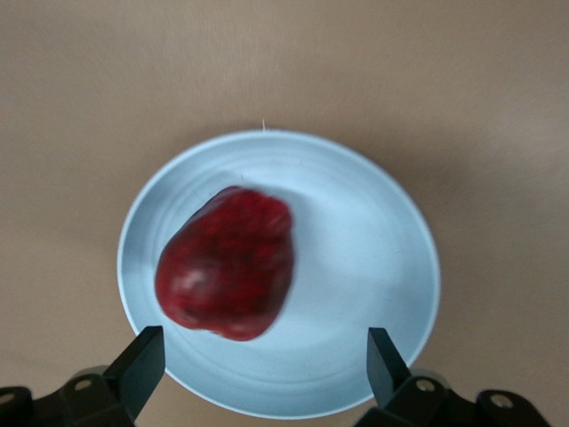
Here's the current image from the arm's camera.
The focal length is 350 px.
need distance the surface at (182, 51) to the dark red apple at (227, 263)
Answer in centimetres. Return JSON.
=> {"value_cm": 12.7}
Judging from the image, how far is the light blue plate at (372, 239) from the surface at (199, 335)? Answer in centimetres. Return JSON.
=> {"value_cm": 13.9}
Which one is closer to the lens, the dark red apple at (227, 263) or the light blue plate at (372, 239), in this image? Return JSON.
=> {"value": "dark red apple"}
